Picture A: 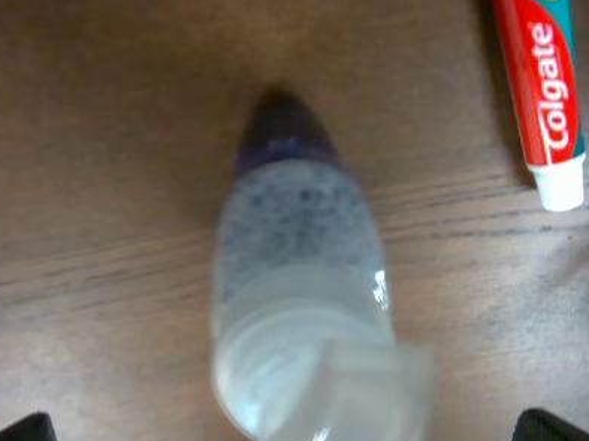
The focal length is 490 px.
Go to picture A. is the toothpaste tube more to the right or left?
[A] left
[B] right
[B] right
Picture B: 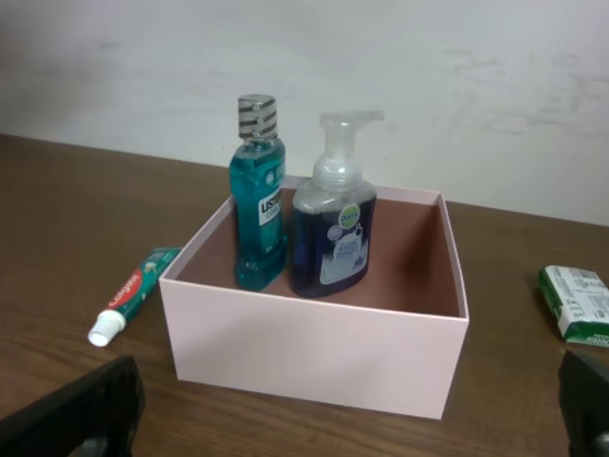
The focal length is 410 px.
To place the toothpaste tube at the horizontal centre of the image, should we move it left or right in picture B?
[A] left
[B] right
[B] right
